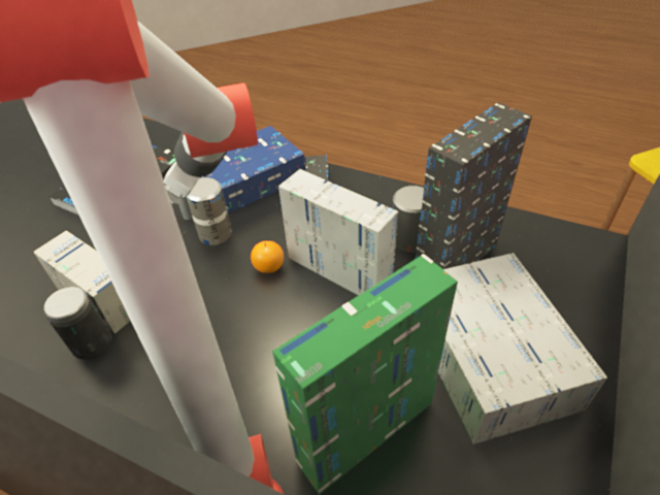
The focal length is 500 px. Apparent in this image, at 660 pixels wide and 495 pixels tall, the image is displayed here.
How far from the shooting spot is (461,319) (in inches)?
28.87

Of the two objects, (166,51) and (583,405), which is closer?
(166,51)

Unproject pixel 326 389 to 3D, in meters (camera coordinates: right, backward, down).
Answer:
(-0.004, -0.492, 0.139)

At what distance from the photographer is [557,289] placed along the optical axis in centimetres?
88.3

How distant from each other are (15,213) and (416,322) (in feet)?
3.148

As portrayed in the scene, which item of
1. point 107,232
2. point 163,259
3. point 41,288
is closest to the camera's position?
point 107,232

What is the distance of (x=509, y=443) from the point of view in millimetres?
695

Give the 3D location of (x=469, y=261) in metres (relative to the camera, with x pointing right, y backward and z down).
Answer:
(0.251, -0.902, 0.025)

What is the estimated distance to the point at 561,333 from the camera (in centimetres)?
70.9

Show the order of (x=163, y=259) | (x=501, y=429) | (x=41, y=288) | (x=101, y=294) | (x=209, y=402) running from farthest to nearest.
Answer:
(x=41, y=288) → (x=101, y=294) → (x=501, y=429) → (x=209, y=402) → (x=163, y=259)

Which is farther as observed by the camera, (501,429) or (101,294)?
(101,294)

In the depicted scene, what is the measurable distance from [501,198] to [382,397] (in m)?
0.431

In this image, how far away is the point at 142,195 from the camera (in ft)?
0.921

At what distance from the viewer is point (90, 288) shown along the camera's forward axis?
0.794 metres

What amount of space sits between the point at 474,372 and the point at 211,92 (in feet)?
1.595

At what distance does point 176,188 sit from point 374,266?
0.331 m

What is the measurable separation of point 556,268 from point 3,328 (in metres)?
0.985

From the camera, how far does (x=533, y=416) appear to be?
683mm

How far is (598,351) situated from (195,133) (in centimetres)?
69.6

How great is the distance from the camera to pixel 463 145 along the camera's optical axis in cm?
71.5

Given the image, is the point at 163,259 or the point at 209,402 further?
the point at 209,402

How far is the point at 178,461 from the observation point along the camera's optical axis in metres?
0.286

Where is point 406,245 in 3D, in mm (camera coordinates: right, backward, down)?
(144, -941, -3)
